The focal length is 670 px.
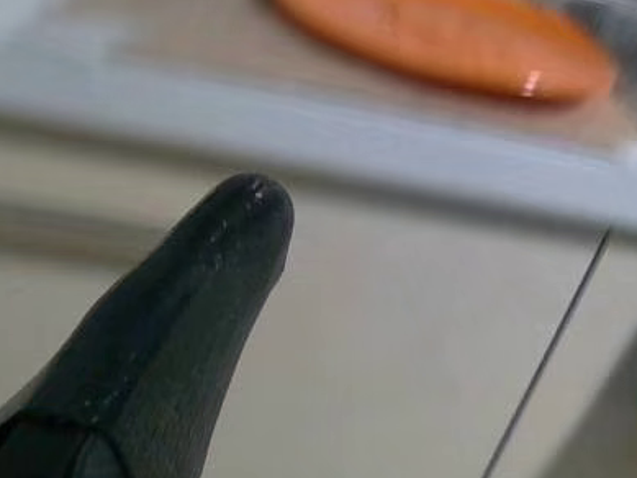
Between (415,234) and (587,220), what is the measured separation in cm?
9.7

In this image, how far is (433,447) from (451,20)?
12.14 inches

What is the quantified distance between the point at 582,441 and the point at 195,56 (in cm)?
37.6

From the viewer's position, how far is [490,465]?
0.495 metres

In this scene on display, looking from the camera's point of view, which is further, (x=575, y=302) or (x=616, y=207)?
(x=575, y=302)

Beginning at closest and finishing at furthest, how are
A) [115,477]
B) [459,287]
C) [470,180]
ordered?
[115,477], [470,180], [459,287]

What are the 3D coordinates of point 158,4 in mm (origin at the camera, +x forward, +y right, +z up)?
(391, -92, 136)

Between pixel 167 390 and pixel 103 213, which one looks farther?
pixel 103 213

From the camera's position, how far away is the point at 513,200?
0.337m

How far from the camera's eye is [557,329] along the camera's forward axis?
410 millimetres

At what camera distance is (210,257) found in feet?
0.266

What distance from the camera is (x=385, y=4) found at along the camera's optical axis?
0.454 metres

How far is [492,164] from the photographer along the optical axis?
32.6cm

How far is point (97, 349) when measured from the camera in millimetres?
67

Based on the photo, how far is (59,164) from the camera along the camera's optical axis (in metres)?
0.348

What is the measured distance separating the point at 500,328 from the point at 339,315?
0.335 ft

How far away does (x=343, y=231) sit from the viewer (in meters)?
0.369

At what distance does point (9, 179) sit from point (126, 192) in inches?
2.28

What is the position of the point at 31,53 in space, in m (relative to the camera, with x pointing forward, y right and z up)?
(0.306, -0.126, 0.082)

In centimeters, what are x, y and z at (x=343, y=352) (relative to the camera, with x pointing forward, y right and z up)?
(42.8, 1.6, -7.3)

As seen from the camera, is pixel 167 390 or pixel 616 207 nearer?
pixel 167 390

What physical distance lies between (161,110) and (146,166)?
39 millimetres

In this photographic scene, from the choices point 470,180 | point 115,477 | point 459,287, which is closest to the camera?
point 115,477
